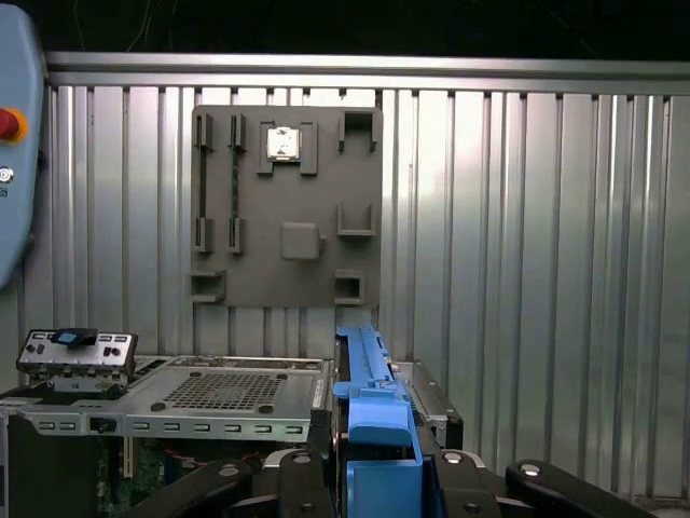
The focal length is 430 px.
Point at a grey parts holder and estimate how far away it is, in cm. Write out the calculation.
Position in the image: (286, 177)
Edges: (285, 307), (287, 107)
Apparent size = sqrt((287 - 285)**2 + (307 - 107)**2) = 200 px
Real size ~ 21.7 cm
Depth = focal length * real size / apparent size = 430 * 21.7 / 200 = 46.7 cm
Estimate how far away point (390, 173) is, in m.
0.473
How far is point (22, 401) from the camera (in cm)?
32.5
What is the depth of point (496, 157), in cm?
47.3
